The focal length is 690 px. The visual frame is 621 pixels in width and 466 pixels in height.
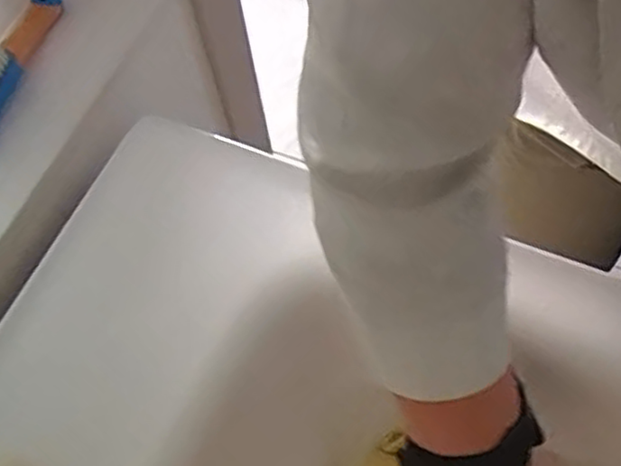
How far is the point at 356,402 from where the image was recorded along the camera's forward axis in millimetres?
516

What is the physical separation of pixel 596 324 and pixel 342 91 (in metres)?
0.26

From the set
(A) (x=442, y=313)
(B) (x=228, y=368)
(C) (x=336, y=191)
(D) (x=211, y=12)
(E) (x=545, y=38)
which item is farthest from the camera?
(D) (x=211, y=12)

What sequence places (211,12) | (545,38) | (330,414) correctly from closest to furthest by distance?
(545,38) → (330,414) → (211,12)

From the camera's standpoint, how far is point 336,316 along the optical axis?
0.50m

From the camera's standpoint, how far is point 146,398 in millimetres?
430

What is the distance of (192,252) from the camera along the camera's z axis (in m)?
0.48

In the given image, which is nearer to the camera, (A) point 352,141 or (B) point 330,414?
(A) point 352,141

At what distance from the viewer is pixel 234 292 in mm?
469

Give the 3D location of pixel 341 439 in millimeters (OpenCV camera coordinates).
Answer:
(23, 155, 511)

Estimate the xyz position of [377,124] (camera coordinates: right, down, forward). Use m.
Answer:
(0.025, -0.041, 0.266)

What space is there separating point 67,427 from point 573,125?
36.4cm

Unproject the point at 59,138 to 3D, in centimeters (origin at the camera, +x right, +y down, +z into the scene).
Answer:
(-18.2, -6.8, 50.1)

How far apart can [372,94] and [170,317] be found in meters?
0.25

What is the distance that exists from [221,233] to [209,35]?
0.23m

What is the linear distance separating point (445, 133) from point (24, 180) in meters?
0.33

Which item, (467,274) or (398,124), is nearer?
(398,124)

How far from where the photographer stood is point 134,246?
18.84 inches

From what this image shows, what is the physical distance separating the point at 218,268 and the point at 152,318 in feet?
0.19

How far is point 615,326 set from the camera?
438 millimetres

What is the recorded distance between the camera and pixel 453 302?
318 millimetres

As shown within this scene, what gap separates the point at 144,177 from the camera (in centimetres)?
49.6

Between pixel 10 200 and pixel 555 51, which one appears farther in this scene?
pixel 10 200
